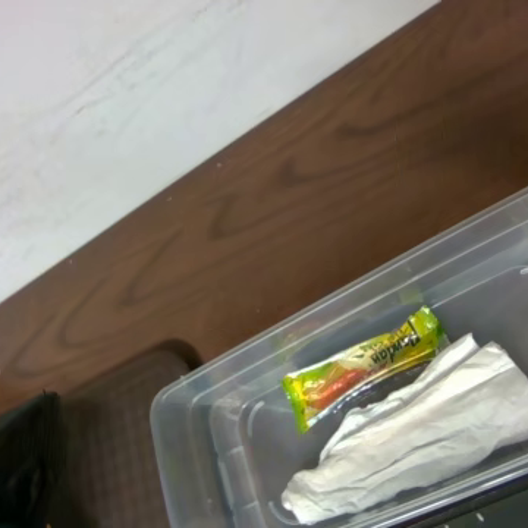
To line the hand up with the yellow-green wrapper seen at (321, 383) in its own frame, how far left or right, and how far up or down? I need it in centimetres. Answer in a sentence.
The in-plane displacement from the gripper axis to the yellow-green wrapper seen at (321, 383) amounts to 1.8 centimetres to the right and 16.6 centimetres down.

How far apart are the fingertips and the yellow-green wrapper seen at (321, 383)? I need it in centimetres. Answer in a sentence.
The separation between the fingertips and the yellow-green wrapper measures 27.9 centimetres.

